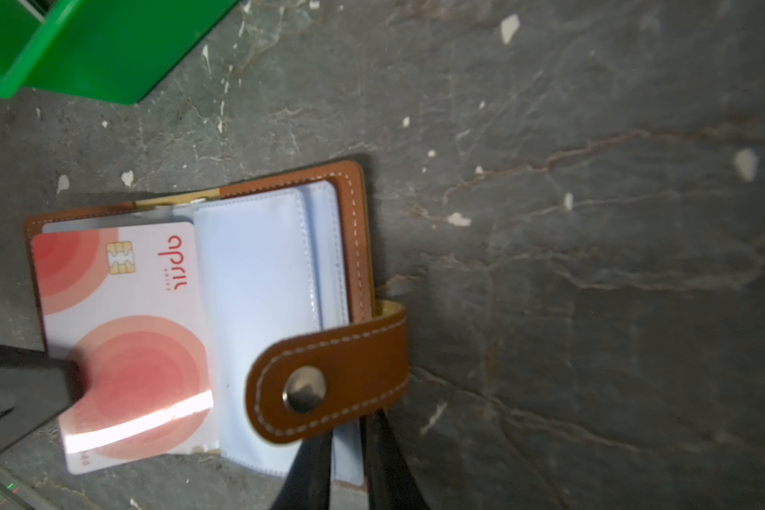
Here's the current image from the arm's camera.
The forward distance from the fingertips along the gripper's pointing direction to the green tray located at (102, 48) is 5.0 cm.
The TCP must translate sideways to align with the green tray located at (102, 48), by 7.8 cm to the left.
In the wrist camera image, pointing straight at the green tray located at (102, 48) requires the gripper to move up.
